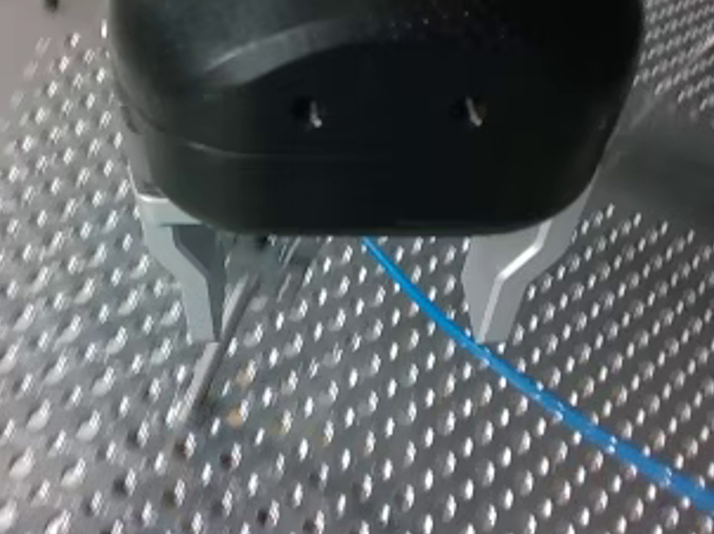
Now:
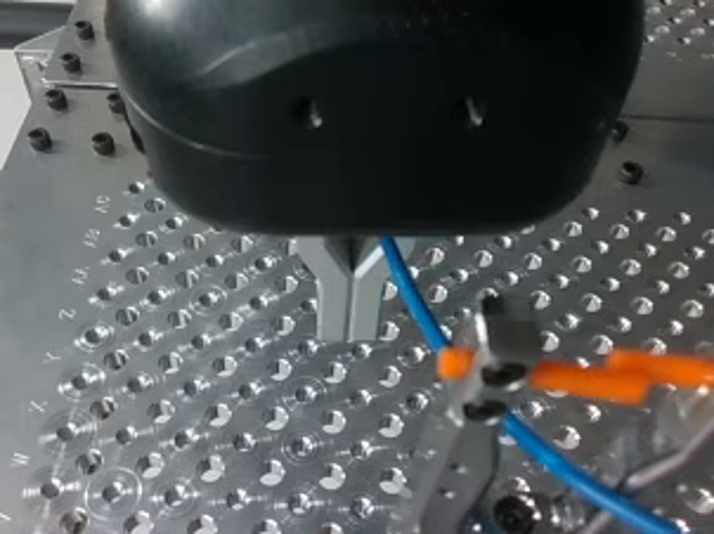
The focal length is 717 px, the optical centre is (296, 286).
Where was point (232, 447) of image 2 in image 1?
[116, 242]
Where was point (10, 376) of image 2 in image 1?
out of view
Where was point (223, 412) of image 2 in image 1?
[113, 218]
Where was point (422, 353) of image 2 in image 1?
hidden
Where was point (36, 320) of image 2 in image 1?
out of view
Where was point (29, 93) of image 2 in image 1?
out of view
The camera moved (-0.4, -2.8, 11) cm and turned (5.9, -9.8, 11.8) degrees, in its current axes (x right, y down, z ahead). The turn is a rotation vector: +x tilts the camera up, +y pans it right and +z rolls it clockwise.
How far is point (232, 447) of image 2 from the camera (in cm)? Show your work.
Match in image 1: (116, 242)
Lens distortion: small
With the camera's turn undone = (116, 242) rotated by (-5.9, 9.8, -11.8) degrees = (244, 340)
Shift in y = 340 - 447 = -107 px
Pixels from centre = 340 - 286 = 54 px
Depth = (focal length · move down - pixels from centre · move ahead) / shift = (717 · (-2.8) - 54 · 11) / (-107) = (-2007.6 - 594) / (-107) = -2601.6 / (-107) = 24.3 cm
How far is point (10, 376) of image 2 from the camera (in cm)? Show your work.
Match in image 1: out of view, so can't triangulate
Depth by eye ≈ 25.9 cm
